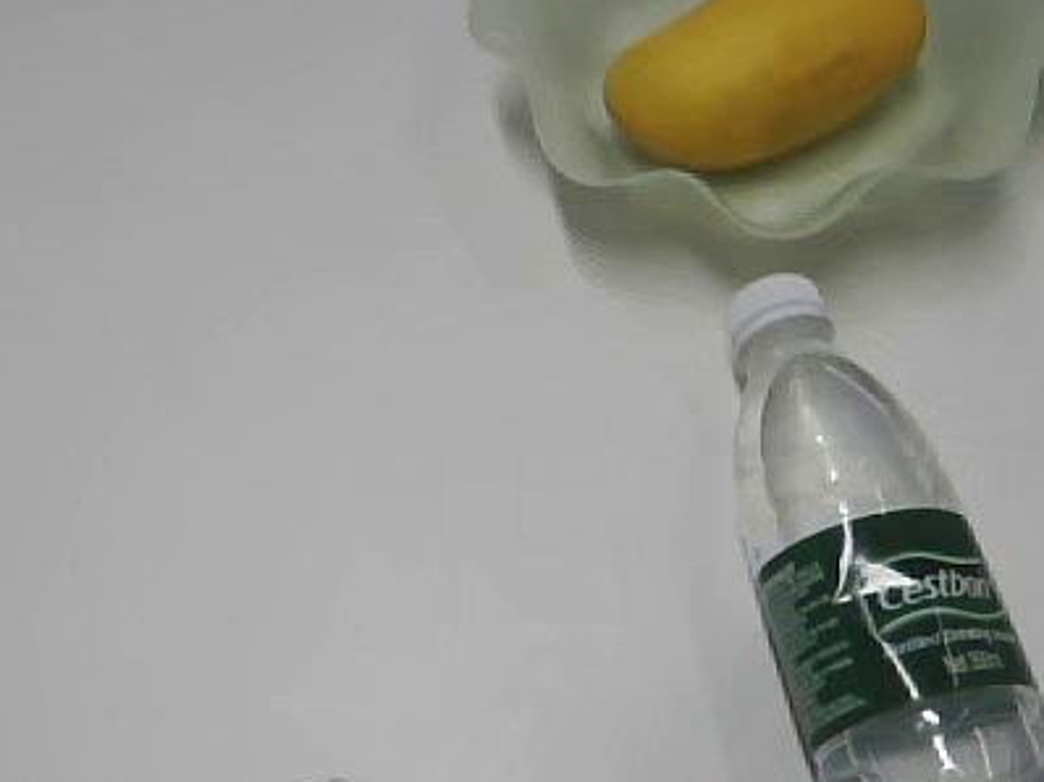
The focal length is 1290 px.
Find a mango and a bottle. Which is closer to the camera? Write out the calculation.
Mango: at (777, 59), depth ≈ 44.0 cm
Bottle: at (906, 675), depth ≈ 32.5 cm
Compare the depths: 32.5 < 44.0
Closer to the camera: bottle
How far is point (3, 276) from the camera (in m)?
0.462
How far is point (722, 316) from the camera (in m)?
0.447
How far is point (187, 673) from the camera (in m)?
0.385
